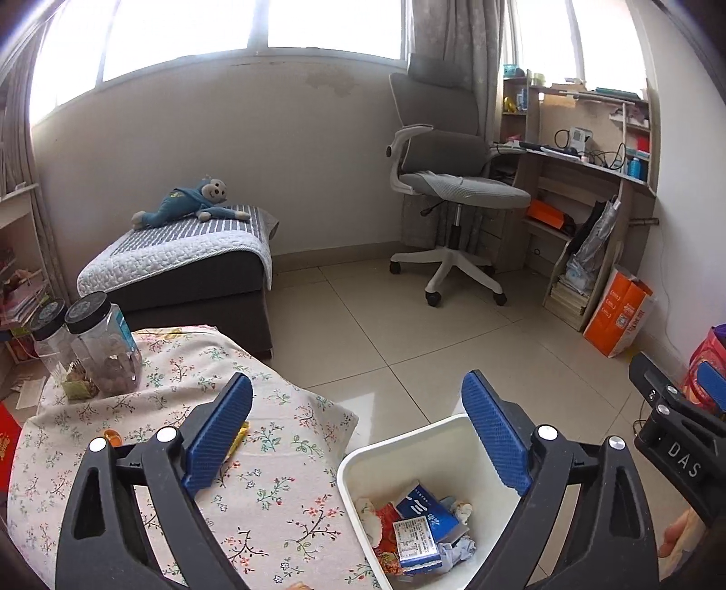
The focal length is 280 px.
The spot at pixel [123, 347] — depth? I need it in cm.
33.1 centimeters

Could you work out the distance between the spot at pixel [292, 189] and the spot at pixel [495, 511]? I need it in cm.
130.0 centimeters

How far from the camera would you say the spot at pixel [495, 511] is? I need it in cm.
29.6 centimeters

The spot at pixel [292, 189] is less than 300 centimeters from camera, true? Write 1 for yes and 0 for no.
1

